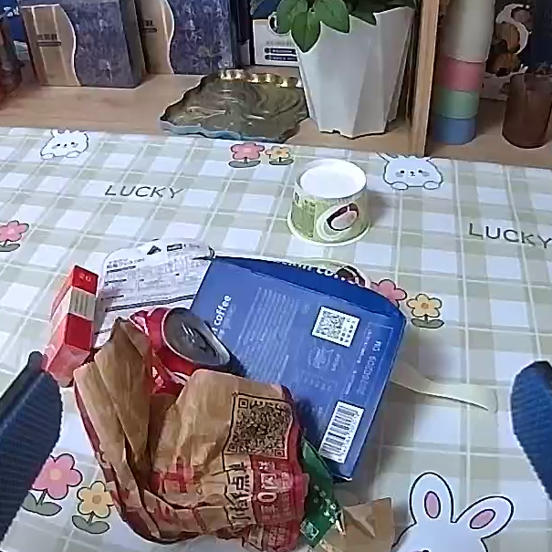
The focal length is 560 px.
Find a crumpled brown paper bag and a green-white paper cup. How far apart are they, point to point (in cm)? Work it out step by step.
Crumpled brown paper bag: at (215, 442), depth: about 29.3 cm
Green-white paper cup: at (329, 200), depth: about 53.3 cm
Difference across the image: about 16.1 cm
Depth difference = 53.3 - 29.3 = 24.0 cm
Total distance = sqrt(difference across the image^2 + depth difference^2) = sqrt(16.1^2 + 24.0^2) = 28.9 cm
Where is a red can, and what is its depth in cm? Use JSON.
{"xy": [188, 338], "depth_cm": 34.9}
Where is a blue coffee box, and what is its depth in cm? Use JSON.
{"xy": [302, 350], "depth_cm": 36.9}
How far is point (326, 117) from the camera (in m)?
0.76
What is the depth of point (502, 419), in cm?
38.9
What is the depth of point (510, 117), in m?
0.75
